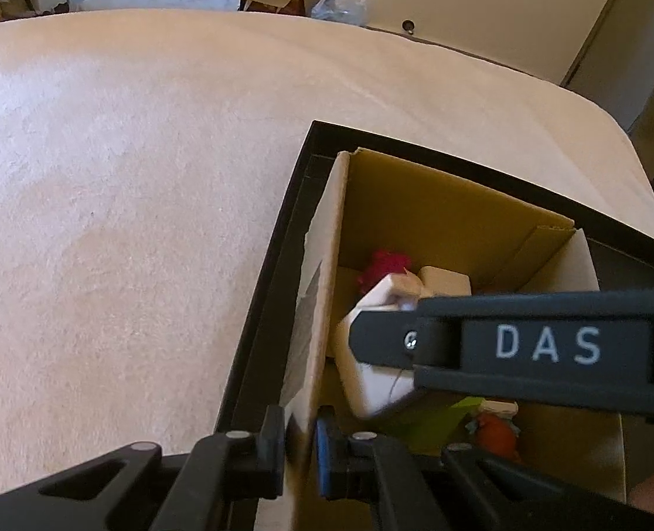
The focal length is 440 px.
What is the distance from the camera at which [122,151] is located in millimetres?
325

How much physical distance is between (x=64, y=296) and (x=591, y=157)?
1.796ft

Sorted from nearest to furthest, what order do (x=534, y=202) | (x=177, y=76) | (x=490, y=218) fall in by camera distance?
(x=490, y=218) → (x=534, y=202) → (x=177, y=76)

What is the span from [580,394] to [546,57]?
1.698m

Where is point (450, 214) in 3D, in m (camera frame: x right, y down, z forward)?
(0.068, -0.029, 0.235)

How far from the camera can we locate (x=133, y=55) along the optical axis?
0.412m

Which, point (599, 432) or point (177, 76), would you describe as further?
point (177, 76)

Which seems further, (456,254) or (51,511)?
(456,254)

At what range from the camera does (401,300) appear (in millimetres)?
164

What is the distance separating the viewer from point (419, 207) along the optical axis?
233 millimetres

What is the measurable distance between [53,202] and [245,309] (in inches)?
7.06

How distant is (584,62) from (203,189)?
62.77 inches

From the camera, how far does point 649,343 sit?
2.51 inches

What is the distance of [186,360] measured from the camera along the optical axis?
235 mm

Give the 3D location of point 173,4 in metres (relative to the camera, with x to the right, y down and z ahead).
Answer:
(-0.543, -0.981, 1.335)

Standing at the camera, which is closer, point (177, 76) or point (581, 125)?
point (177, 76)

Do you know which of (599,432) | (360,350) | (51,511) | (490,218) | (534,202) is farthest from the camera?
(534,202)

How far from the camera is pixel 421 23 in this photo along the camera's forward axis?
131.7cm

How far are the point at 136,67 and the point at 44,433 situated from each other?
0.372 metres

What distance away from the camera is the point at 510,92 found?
48.7cm

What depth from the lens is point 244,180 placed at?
1.064ft

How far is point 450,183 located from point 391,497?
17.9 cm

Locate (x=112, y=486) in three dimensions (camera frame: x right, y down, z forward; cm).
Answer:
(-4.0, 4.0, 6.6)
